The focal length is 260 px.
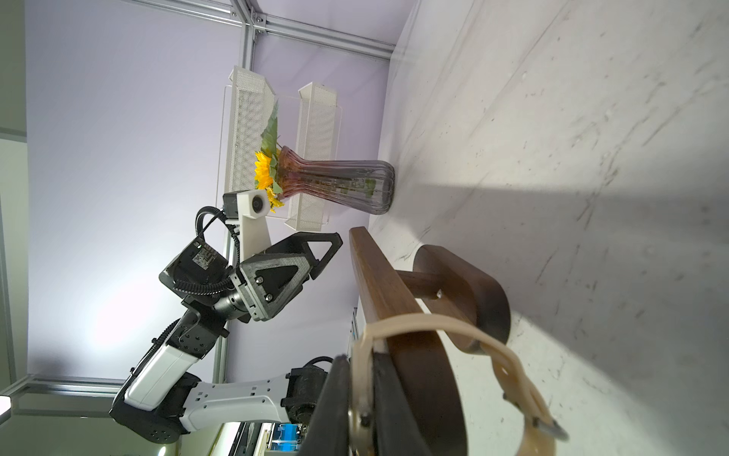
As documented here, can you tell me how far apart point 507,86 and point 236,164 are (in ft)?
1.943

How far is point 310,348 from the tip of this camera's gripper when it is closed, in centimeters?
81.8

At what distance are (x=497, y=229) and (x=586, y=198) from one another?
0.199ft

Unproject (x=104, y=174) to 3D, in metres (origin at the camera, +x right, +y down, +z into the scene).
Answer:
(-0.693, -0.120, 0.693)

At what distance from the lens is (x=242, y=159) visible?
0.617 metres

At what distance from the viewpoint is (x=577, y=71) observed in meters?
0.128

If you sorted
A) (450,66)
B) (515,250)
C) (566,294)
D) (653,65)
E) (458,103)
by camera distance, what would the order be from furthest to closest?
(450,66) > (458,103) > (515,250) > (566,294) > (653,65)

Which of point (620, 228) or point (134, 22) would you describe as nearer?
point (620, 228)

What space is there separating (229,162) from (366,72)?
17.52 inches

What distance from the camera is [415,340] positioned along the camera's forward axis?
9.4cm

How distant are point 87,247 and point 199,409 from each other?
59.0cm

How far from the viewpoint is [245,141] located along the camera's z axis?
61.0 centimetres

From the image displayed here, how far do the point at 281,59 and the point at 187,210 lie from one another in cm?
47.6

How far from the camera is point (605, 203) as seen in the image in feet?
0.353

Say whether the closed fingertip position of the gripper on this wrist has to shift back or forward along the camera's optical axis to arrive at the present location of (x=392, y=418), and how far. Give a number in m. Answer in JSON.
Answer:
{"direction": "back", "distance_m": 0.031}

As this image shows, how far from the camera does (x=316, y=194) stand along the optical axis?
0.495 m

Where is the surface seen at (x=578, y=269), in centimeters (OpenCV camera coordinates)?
(10.0, 2.0, 11.7)

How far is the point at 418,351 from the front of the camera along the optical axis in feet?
0.298

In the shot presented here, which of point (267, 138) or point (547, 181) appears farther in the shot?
point (267, 138)

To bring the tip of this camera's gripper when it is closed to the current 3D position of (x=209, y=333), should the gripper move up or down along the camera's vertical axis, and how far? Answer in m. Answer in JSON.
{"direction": "down", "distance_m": 0.093}

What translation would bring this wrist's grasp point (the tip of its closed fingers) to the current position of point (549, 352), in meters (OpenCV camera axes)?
(0.093, 0.009, 0.031)

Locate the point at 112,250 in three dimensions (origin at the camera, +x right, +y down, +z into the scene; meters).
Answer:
(-0.699, 0.075, 0.721)

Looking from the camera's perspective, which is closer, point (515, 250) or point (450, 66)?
point (515, 250)

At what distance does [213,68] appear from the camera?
0.684 m

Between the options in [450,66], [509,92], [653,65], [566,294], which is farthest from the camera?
[450,66]

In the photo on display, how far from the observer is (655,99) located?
3.74 inches

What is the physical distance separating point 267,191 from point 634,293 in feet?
1.576
